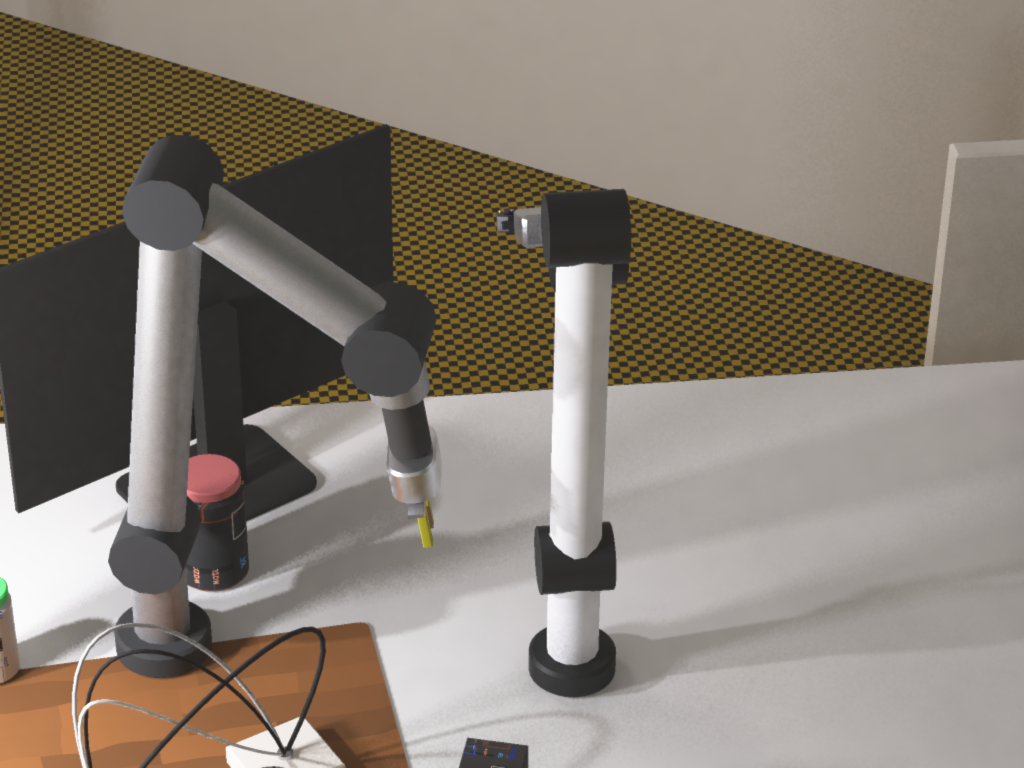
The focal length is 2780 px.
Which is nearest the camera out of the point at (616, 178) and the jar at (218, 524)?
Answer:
the jar at (218, 524)
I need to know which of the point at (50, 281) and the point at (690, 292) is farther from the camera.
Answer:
the point at (690, 292)
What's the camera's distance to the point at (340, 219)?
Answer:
about 348 cm
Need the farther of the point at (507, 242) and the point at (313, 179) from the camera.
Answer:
the point at (507, 242)
